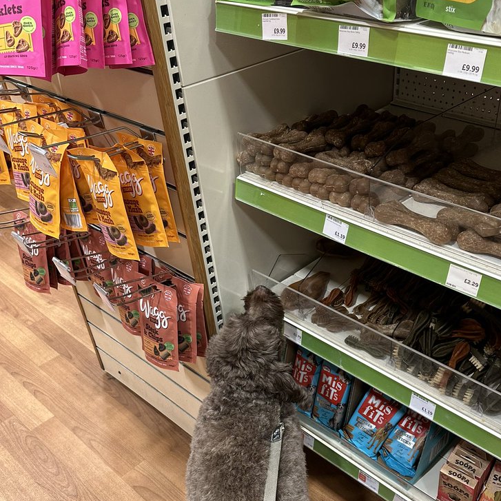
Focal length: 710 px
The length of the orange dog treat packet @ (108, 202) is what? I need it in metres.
roughly 0.19 metres

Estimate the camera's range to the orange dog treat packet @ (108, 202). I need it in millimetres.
roughly 1145 millimetres

